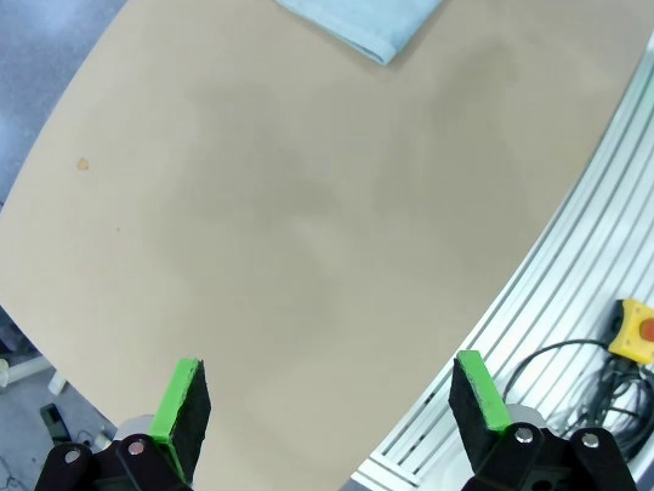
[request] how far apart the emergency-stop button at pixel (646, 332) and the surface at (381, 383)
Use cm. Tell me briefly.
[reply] 38 centimeters or so.
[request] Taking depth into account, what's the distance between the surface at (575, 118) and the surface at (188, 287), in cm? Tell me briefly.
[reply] roughly 49 centimeters
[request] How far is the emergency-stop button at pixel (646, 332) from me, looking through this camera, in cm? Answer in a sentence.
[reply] The emergency-stop button at pixel (646, 332) sits about 49 centimeters away.
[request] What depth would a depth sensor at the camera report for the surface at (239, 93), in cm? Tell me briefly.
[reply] Around 48 centimeters.
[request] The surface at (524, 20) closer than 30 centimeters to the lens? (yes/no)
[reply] no
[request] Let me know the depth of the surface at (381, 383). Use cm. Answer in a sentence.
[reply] The depth is 46 centimeters.
